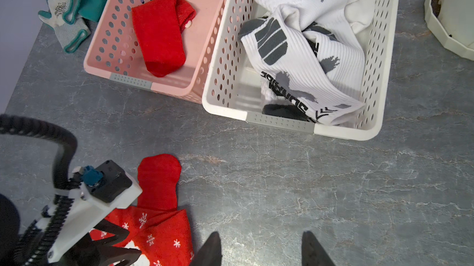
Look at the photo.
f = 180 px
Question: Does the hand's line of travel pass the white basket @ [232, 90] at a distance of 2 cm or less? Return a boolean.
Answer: False

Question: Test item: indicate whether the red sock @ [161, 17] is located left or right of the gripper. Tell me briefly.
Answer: My answer: left.

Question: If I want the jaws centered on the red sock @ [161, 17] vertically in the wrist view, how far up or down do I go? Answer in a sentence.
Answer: Jog 12.6 cm up.

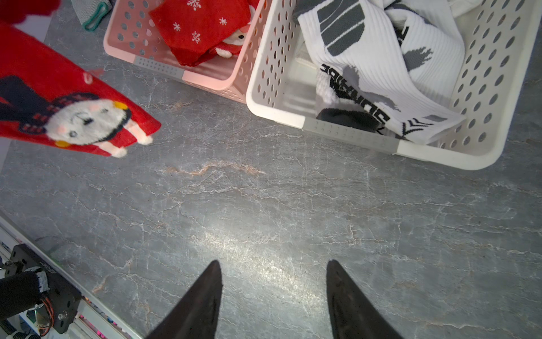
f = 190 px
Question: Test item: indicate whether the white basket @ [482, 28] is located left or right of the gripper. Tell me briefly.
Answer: My answer: right.

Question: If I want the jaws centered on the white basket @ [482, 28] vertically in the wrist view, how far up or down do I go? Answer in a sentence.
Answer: Jog 11.7 cm up.

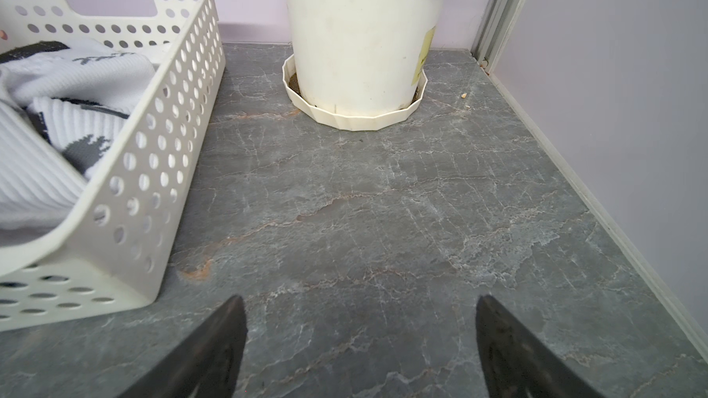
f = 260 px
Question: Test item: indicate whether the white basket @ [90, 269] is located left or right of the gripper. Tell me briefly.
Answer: My answer: left.

